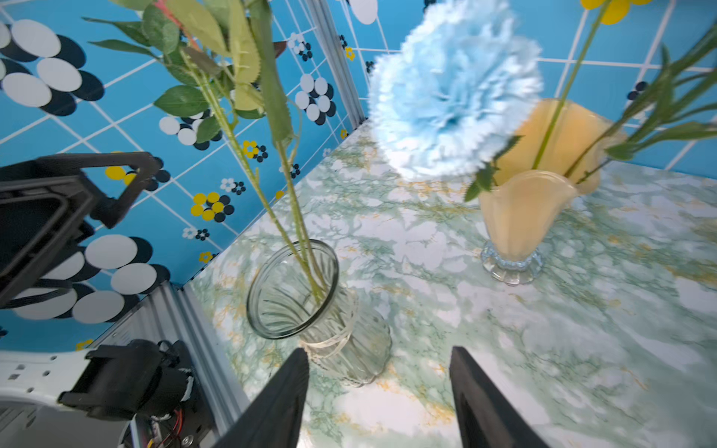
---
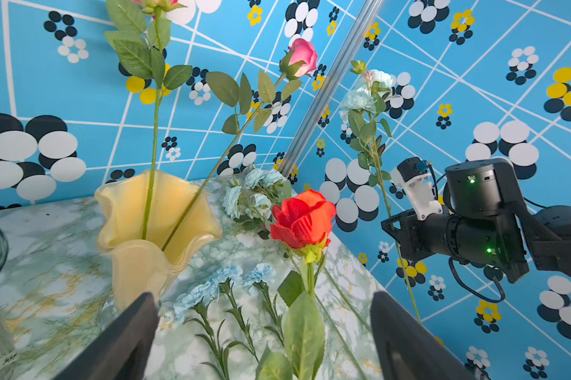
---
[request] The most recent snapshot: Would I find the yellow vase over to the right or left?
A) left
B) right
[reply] A
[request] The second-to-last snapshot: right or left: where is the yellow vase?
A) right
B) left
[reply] A
